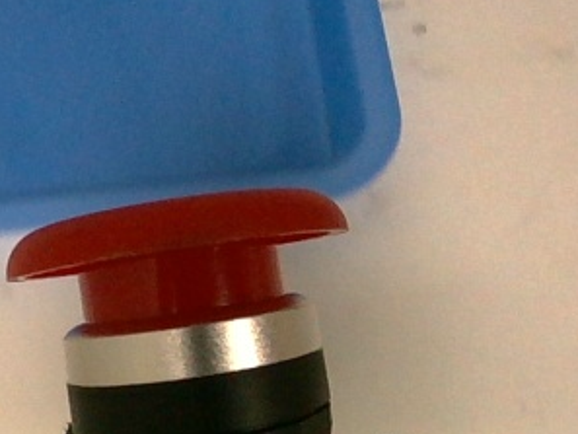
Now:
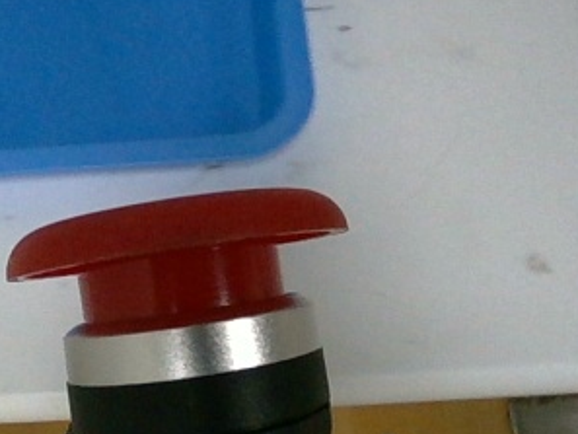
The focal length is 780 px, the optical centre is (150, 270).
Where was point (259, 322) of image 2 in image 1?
moved
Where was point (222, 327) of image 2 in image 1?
moved
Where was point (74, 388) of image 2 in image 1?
on the gripper
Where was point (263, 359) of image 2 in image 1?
moved
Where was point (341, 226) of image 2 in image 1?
moved
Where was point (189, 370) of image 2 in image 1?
moved
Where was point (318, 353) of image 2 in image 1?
on the gripper
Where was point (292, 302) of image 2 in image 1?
on the gripper
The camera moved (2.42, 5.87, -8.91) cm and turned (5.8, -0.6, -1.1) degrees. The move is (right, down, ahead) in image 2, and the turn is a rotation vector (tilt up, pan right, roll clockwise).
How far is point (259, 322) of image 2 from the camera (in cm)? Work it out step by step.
Match in image 1: it moved, so can't triangulate
Depth by eye: about 7.9 cm
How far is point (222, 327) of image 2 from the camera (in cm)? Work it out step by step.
Match in image 1: it moved, so can't triangulate
Depth by eye: about 7.8 cm
